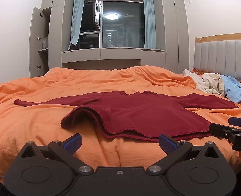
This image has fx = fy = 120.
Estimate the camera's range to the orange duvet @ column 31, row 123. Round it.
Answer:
19 centimeters
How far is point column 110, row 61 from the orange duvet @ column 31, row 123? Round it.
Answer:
193 centimeters
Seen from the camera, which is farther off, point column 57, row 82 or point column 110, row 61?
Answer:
Point column 110, row 61
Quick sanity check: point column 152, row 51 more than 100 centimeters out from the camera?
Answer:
Yes
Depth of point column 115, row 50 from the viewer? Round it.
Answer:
185 centimeters
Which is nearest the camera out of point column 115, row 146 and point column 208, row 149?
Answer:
Point column 208, row 149
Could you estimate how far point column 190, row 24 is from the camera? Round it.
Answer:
170 centimeters
